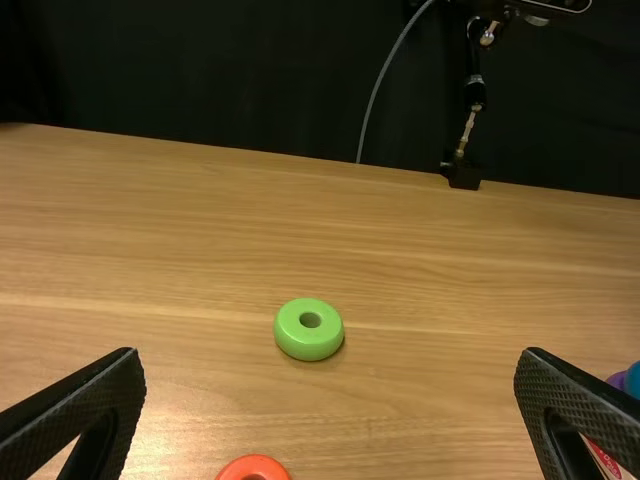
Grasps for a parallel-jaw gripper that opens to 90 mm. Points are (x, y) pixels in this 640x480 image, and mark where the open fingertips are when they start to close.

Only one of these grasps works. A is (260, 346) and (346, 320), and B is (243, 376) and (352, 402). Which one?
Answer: A

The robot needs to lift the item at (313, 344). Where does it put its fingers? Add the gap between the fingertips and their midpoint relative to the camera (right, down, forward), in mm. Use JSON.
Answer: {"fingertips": [[260, 326], [355, 343]], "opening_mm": 74, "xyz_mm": [-12, 73, 297]}

